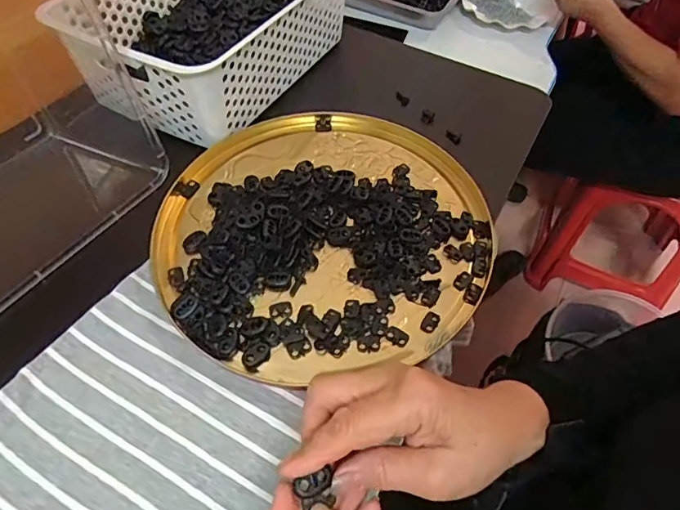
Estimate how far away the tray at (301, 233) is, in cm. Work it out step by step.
Opposite edges: (150, 248), (496, 248)
Real size ≈ 31.8 cm
Size in the image = 496 − 150 = 346 px
Focal length ≈ 500 px
Depth = focal length × real size ÷ size in the image = 500 × 31.8 ÷ 346 = 46.0 cm
